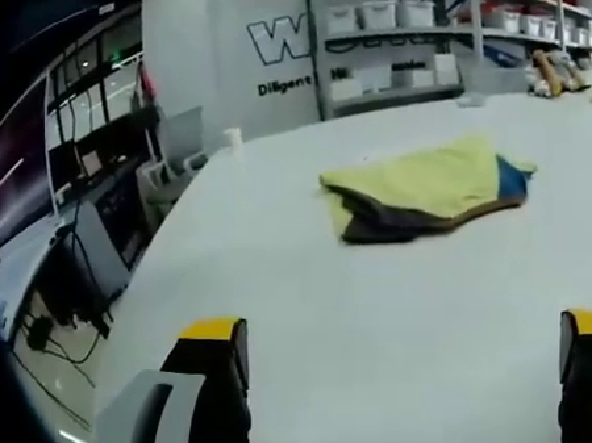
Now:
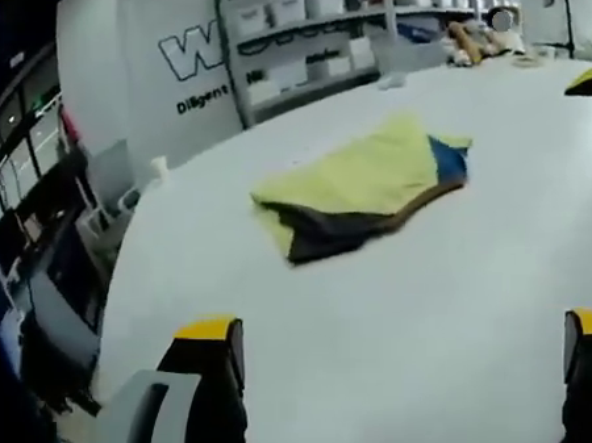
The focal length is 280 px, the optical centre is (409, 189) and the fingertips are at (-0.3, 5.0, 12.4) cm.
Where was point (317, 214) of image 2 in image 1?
[378, 205]
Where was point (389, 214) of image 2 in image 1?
[446, 217]
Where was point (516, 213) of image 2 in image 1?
[565, 240]
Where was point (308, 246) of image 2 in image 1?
[364, 230]
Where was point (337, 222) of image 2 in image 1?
[395, 215]
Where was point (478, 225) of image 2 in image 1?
[526, 243]
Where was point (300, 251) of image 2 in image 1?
[356, 233]
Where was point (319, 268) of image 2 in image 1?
[370, 253]
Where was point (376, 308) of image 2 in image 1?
[414, 296]
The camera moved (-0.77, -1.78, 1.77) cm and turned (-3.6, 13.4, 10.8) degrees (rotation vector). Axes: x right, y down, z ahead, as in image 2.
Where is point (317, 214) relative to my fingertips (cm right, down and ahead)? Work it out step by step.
Same point in image 1: (378, 205)
Lens distortion: too large to triangulate
Depth by eye ≈ 34.7 cm
Right of the camera ≈ -11.8 cm
Down from the camera ≈ 3.3 cm
From the fingertips = (right, down, depth) - fingertips = (-11.8, 3.3, 34.7) - (-0.3, 5.0, 12.4) = (-11.5, -1.7, 22.3) cm
Would closing now pinch that exact spot? no
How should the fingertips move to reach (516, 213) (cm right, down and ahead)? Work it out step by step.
Same point in image 1: (565, 240)
Lens distortion: too large to triangulate
Depth by eye ≈ 31.4 cm
Right of the camera ≈ 12.7 cm
Down from the camera ≈ 2.9 cm
From the fingertips = (right, down, depth) - fingertips = (12.7, 2.9, 31.4) - (-0.3, 5.0, 12.4) = (13.0, -2.1, 19.0) cm
Would closing now pinch that exact spot? no
